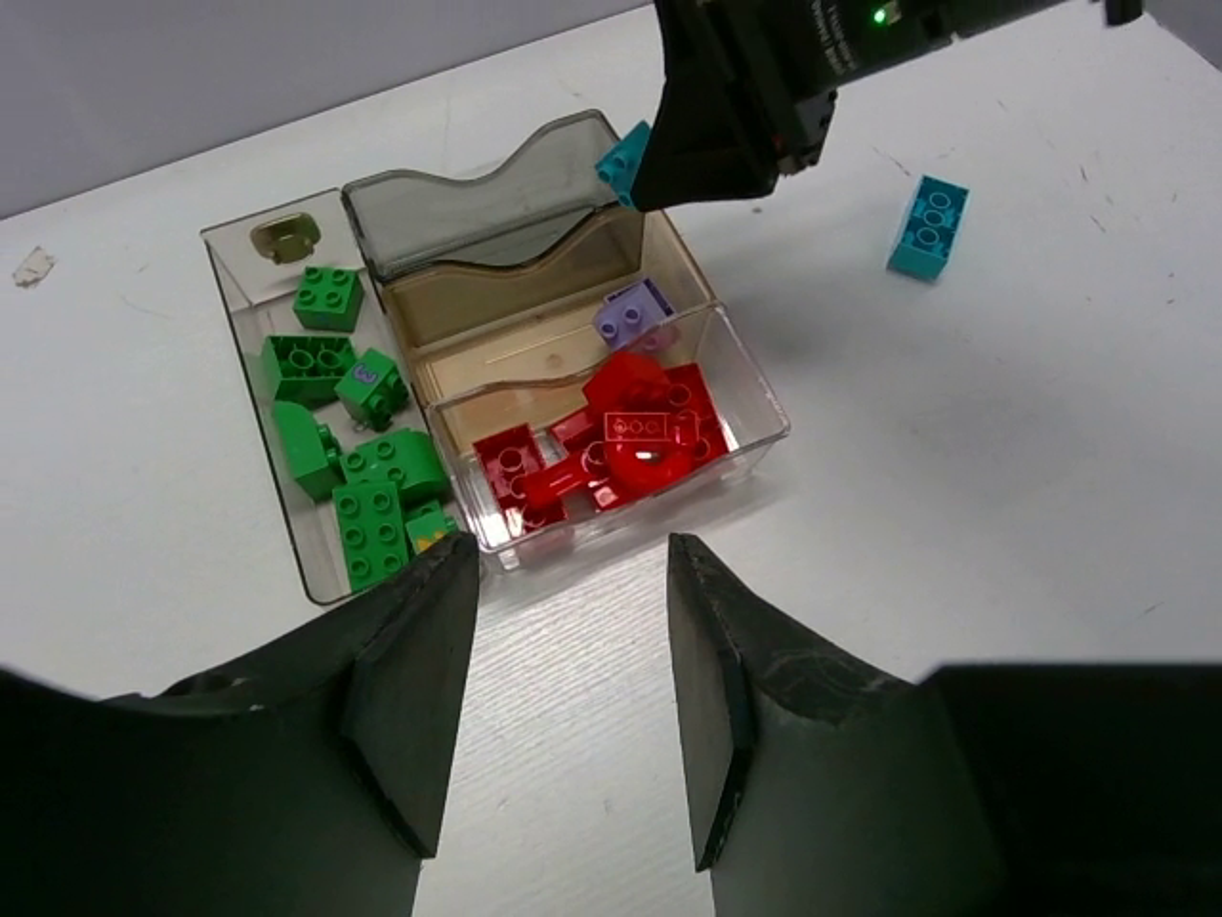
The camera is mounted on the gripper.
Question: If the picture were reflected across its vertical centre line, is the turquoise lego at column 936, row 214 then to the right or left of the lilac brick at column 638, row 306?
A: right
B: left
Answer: B

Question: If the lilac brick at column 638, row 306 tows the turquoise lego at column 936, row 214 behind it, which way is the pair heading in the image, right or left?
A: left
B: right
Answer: A

